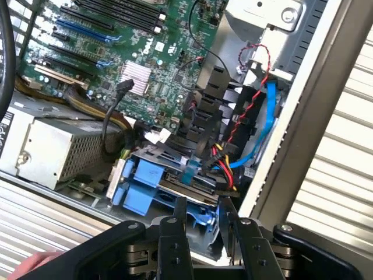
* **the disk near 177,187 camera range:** 0.242 m.
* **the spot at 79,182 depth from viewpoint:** 0.272 m.
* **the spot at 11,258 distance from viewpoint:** 0.430 m.
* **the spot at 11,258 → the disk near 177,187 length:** 0.410 m.
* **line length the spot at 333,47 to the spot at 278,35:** 0.084 m.
